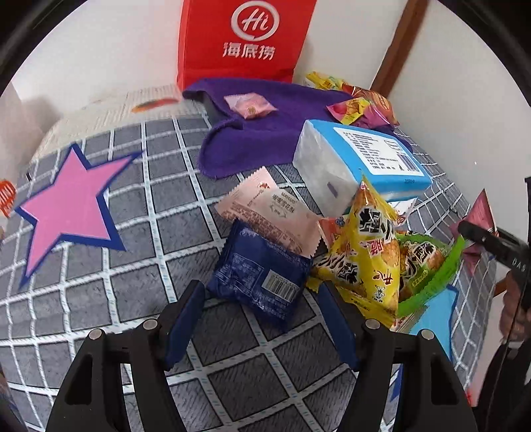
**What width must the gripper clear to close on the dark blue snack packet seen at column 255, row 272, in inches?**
Approximately 2.2 in.

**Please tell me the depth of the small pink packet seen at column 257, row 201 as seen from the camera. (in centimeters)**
14.7 cm from the camera.

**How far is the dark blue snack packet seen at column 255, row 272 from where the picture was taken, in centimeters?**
Depth: 11.9 cm.

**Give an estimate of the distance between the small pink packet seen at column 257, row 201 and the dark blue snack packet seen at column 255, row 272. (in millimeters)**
About 53 mm apart.

